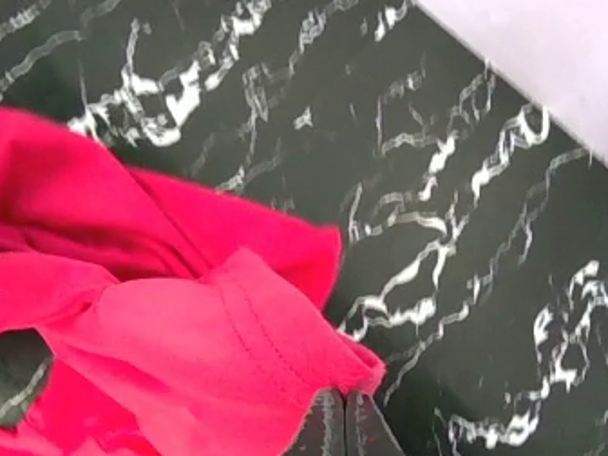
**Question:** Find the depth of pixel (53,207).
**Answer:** About 17.8 in

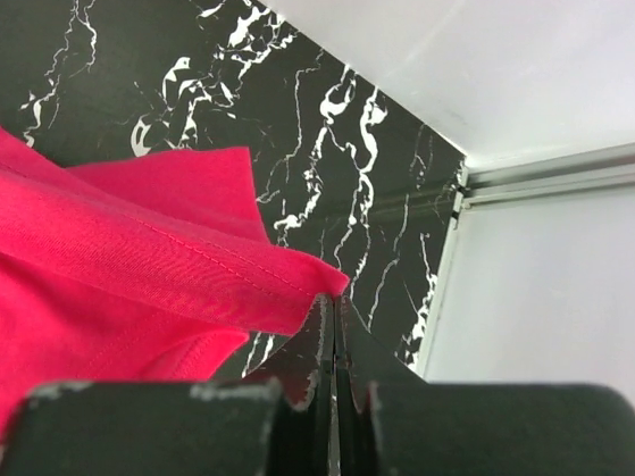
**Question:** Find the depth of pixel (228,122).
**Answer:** About 12.4 in

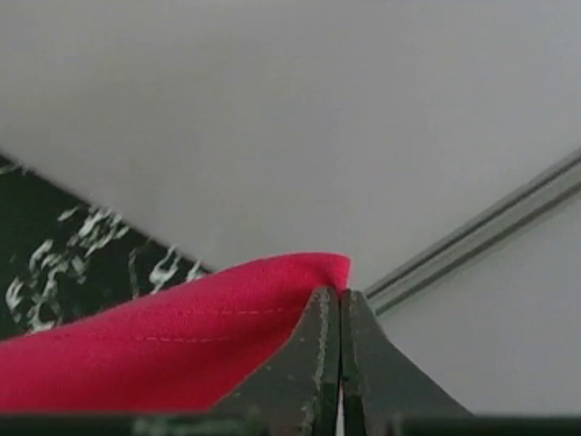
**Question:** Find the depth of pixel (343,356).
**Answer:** About 4.1 in

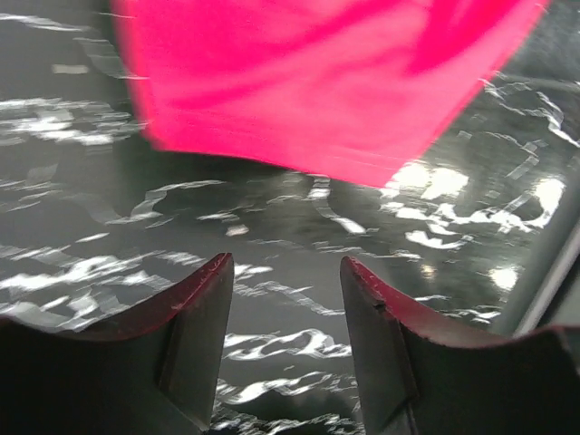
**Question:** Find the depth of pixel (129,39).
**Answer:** About 7.0 in

